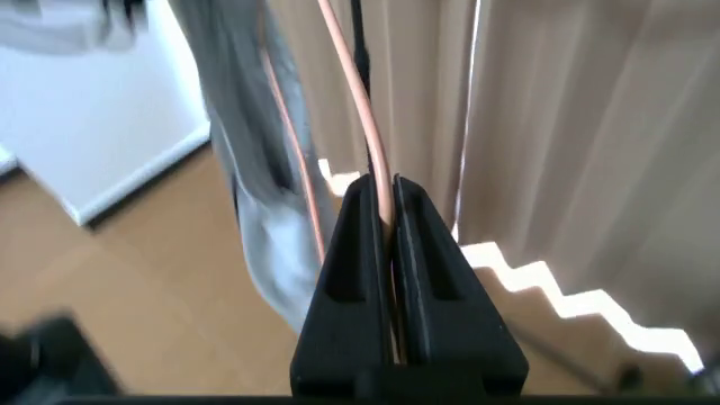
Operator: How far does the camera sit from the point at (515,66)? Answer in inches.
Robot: 29.1
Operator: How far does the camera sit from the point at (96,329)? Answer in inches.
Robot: 55.0
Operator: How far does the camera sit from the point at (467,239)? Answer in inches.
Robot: 49.1
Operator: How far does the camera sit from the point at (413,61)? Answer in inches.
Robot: 32.8
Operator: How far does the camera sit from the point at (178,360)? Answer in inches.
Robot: 48.9
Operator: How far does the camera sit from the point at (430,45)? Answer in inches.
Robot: 31.2
